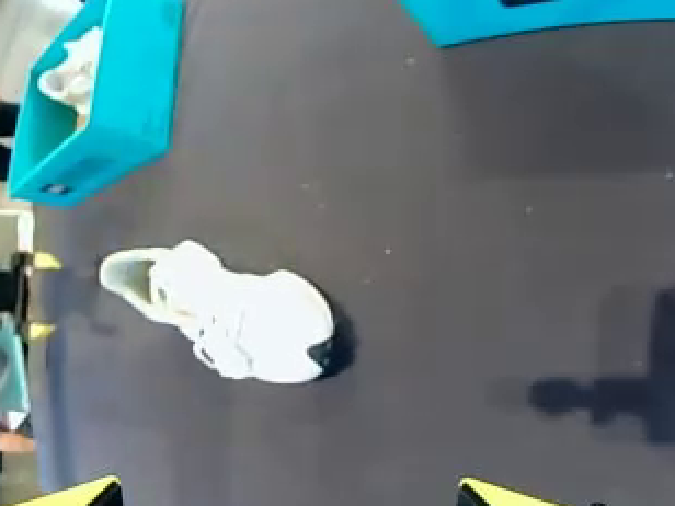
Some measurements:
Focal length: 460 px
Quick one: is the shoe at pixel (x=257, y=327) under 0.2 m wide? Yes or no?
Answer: yes
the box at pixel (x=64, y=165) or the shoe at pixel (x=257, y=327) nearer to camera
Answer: the shoe
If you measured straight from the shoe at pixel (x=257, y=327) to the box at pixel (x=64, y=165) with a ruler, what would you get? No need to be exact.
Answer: about 47 cm
